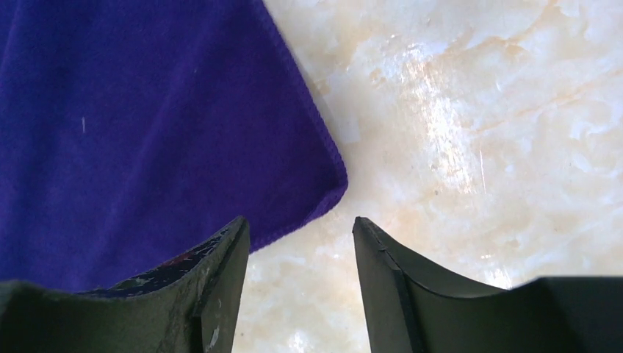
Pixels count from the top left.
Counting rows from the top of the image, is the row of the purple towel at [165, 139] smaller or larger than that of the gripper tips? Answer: Smaller
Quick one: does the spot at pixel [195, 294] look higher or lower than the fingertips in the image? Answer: Lower
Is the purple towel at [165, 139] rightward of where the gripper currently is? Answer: No
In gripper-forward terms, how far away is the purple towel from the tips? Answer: Around 5.4 centimeters
